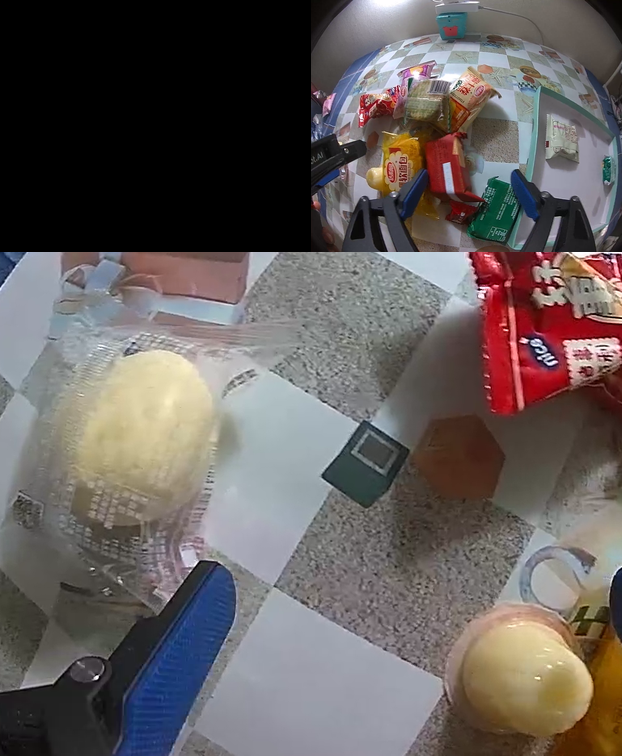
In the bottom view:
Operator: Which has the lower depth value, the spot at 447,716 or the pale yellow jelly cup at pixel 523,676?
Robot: The pale yellow jelly cup at pixel 523,676
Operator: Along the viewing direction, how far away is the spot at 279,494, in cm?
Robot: Approx. 16.3 cm
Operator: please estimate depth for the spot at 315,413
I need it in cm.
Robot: Approx. 16.4 cm
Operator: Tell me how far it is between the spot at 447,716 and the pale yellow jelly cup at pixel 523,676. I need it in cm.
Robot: Approx. 4.2 cm
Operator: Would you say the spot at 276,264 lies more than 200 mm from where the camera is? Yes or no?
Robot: No
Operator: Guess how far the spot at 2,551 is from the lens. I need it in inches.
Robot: Approx. 6.7 in
